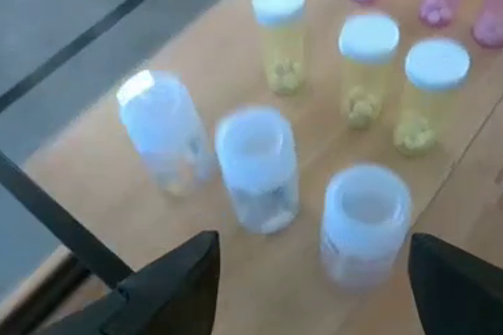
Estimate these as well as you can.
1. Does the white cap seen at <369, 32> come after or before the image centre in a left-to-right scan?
after
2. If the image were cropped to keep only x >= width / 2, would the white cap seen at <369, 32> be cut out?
no
